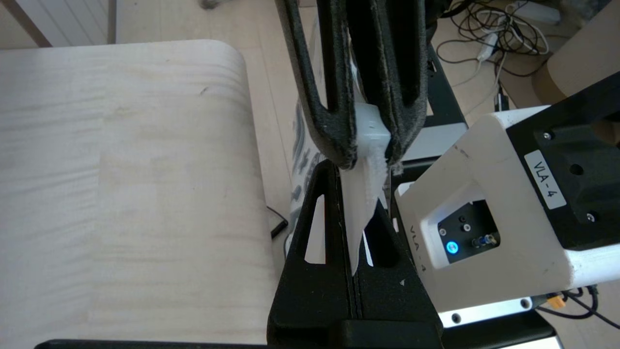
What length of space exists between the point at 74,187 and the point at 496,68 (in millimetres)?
1659

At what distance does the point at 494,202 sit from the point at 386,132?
23.4 centimetres

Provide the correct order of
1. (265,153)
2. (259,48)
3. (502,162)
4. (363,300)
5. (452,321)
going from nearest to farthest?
(363,300) → (502,162) → (452,321) → (265,153) → (259,48)

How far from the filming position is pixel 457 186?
1.024 ft

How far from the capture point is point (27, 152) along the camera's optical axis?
0.263 m

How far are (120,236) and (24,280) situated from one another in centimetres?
6.7

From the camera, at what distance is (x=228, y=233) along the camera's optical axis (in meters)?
0.256

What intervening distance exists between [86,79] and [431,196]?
380 millimetres

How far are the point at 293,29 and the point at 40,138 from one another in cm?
29.9

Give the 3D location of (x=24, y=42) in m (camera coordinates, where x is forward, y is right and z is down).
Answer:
(0.303, -0.277, -0.133)

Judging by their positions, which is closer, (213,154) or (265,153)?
(213,154)

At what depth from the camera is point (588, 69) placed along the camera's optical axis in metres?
1.195

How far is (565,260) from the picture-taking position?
0.665ft

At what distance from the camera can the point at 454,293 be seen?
345mm

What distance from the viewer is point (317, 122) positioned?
0.238ft

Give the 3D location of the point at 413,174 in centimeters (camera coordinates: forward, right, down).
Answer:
(48.0, 15.7, -0.9)

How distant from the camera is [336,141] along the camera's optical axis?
0.071 meters

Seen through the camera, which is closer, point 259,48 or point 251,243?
point 251,243

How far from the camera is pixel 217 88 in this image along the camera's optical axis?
314mm

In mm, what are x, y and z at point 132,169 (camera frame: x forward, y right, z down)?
(268, -151, -9)

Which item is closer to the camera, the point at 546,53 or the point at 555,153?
the point at 555,153

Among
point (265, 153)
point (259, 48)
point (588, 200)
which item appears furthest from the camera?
point (259, 48)

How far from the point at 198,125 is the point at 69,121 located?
0.367 feet
